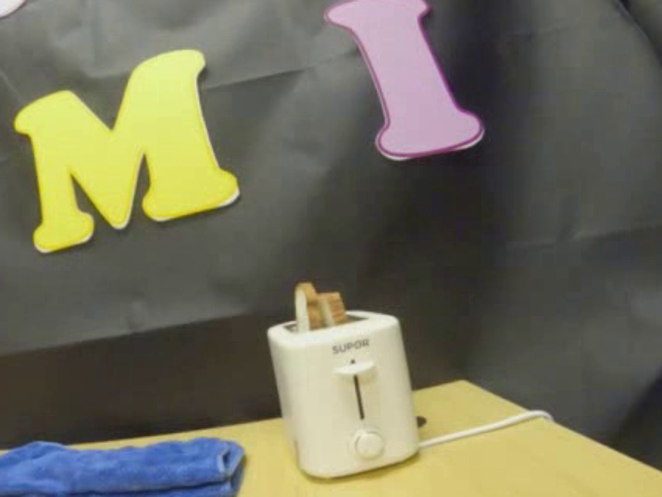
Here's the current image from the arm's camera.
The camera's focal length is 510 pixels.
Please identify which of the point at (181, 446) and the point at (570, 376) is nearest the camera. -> the point at (181, 446)
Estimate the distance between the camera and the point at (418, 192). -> about 69.8 centimetres
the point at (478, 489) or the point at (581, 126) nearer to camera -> the point at (478, 489)
